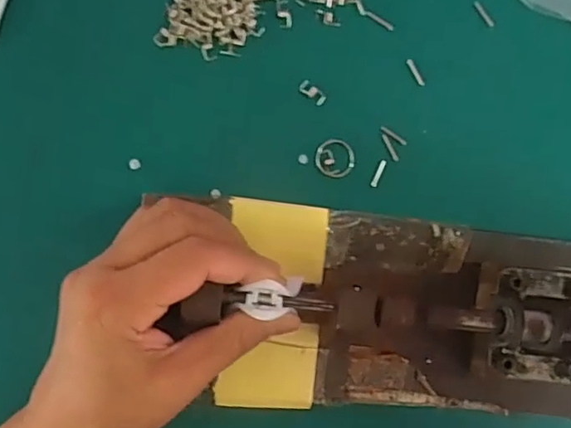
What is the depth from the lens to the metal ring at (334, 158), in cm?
31.6
